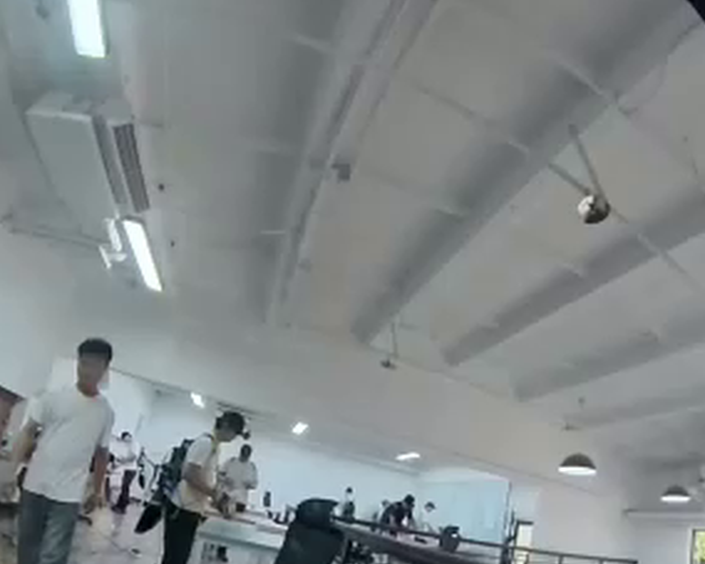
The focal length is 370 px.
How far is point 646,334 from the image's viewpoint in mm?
3770

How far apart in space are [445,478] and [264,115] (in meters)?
5.338

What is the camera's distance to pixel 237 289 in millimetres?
4843

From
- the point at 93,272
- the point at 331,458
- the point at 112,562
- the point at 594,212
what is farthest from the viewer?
the point at 331,458

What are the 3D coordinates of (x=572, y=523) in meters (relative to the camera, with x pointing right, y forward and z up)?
(3.621, 4.541, -3.691)

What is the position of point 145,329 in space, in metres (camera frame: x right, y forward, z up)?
(-2.756, 4.758, -0.485)

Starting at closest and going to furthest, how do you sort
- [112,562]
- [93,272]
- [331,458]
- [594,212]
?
[594,212], [112,562], [93,272], [331,458]

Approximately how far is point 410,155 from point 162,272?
316.7cm

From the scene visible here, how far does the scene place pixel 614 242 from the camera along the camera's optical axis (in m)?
3.122

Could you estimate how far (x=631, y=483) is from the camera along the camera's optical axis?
187.08 inches

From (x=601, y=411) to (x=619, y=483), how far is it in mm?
1519

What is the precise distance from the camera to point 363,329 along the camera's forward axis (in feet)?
16.801

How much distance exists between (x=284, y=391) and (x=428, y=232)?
9.087 ft

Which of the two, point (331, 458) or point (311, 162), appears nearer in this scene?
point (311, 162)

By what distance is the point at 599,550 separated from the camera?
4389 millimetres

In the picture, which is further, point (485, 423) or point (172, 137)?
point (485, 423)

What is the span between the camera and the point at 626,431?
4.883 meters

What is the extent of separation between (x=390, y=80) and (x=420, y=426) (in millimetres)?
4266

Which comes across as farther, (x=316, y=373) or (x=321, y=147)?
(x=316, y=373)

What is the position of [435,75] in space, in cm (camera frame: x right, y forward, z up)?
(49.9, 244.3, 136.4)

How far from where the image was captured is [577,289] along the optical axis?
11.687 feet

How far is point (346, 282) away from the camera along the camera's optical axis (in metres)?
4.467

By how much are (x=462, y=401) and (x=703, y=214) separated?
155.95 inches
